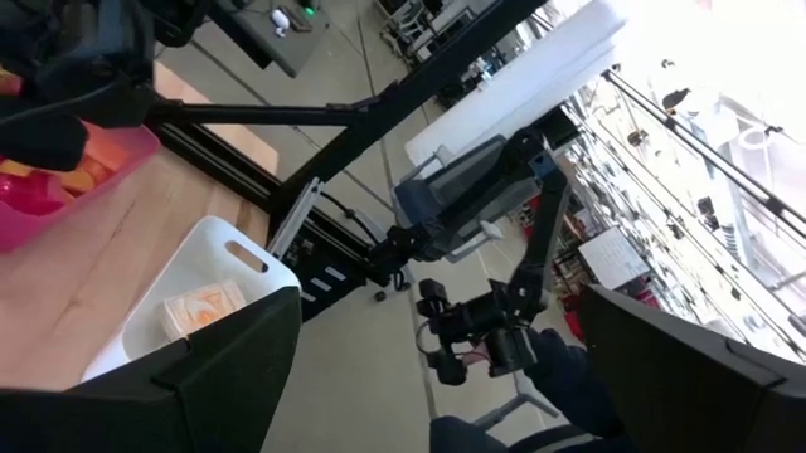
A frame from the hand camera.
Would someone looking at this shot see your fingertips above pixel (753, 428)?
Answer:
yes
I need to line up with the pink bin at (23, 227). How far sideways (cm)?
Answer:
left by 31.4 cm
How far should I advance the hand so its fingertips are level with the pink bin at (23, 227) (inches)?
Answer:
8.0 in
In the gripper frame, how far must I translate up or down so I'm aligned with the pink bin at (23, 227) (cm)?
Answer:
down by 5.1 cm
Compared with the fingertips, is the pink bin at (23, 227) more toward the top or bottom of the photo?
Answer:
top
